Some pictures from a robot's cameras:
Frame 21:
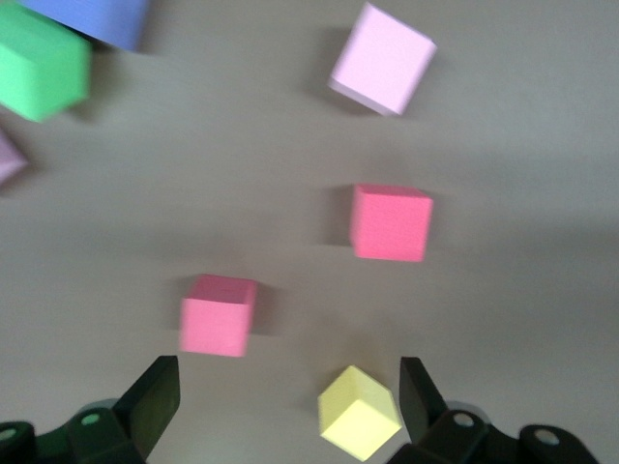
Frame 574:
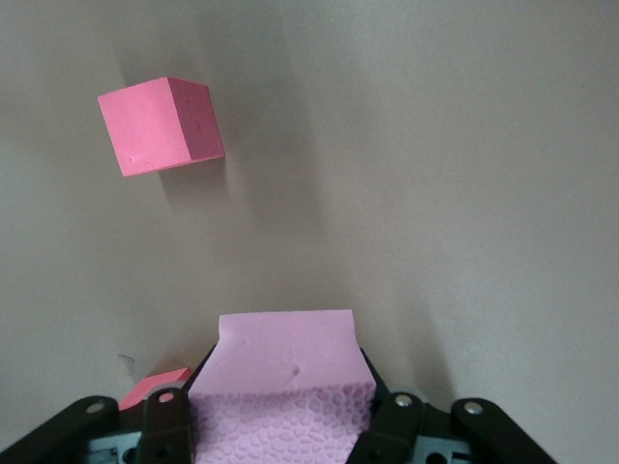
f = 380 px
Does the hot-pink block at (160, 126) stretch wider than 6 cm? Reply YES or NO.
YES

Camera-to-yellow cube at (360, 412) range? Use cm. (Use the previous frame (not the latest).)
About 39.6 cm from the camera.

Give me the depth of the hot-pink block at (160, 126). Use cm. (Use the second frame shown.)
I'd say 26.4 cm.

